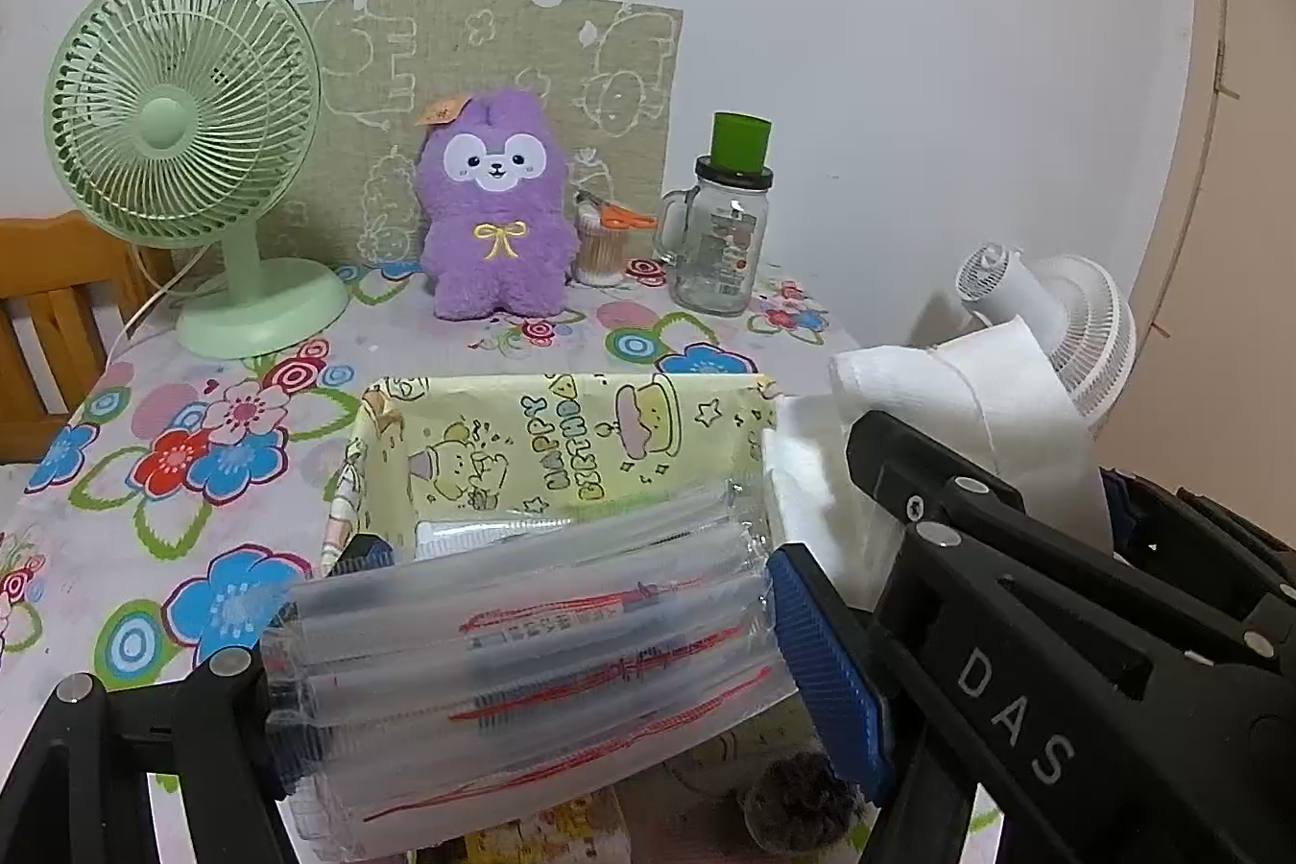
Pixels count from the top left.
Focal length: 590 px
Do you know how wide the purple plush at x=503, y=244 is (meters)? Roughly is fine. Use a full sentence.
The purple plush at x=503, y=244 measures 0.12 meters across.
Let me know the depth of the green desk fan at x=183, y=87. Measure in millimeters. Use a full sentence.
The green desk fan at x=183, y=87 sits 278 millimeters from the camera.
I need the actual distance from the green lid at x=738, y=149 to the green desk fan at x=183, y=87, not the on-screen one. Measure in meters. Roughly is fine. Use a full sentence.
From the green lid at x=738, y=149 to the green desk fan at x=183, y=87 it is 0.43 meters.
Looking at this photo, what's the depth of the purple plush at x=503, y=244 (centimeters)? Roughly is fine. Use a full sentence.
The distance from the camera to the purple plush at x=503, y=244 is 48 centimeters.
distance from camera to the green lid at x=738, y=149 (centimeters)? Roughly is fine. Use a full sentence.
The z-distance from the camera to the green lid at x=738, y=149 is 47 centimeters.
